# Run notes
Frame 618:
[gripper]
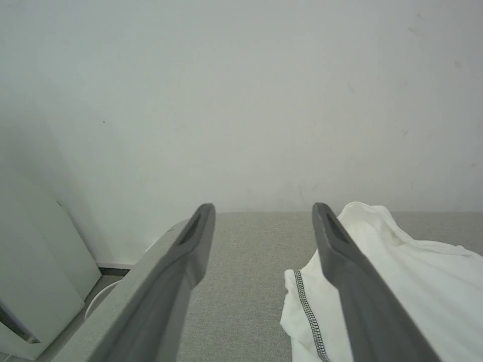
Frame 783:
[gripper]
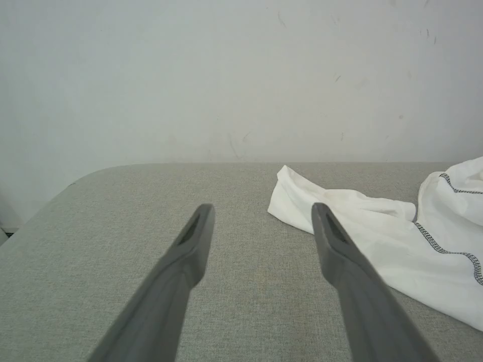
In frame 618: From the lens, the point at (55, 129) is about 0.782 meters away.
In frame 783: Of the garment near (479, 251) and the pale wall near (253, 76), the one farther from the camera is the pale wall.
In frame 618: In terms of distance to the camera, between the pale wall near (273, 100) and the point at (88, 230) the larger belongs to the point at (88, 230).
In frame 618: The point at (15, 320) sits 0.692 meters from the camera.
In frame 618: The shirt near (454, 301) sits 0.216 meters from the camera.
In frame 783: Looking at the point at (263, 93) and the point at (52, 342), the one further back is the point at (263, 93).
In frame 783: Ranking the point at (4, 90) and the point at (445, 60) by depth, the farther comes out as the point at (4, 90).
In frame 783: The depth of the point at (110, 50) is 0.518 meters.
